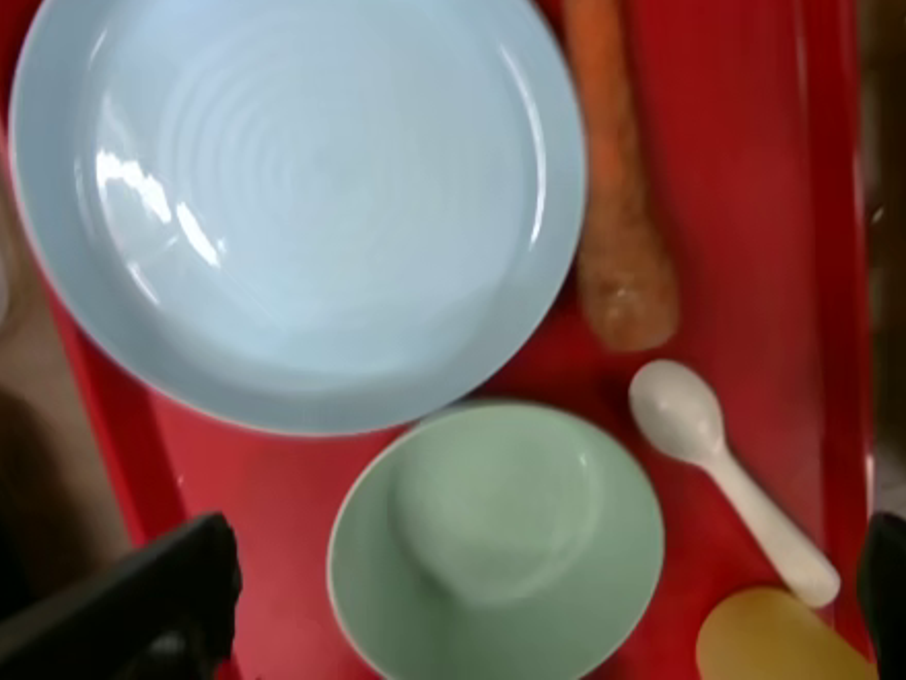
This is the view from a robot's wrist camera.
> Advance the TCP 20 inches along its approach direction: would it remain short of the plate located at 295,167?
No
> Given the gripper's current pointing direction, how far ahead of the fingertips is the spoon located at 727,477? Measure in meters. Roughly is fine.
0.16 meters
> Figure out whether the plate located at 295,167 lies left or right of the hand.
Left
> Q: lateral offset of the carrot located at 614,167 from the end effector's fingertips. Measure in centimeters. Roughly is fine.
Right 2 centimeters
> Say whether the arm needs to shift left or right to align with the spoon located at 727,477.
Right
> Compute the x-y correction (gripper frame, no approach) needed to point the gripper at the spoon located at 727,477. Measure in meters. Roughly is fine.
Right 0.08 meters / down 0.12 meters
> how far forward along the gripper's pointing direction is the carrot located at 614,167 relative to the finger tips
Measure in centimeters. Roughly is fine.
16 centimeters
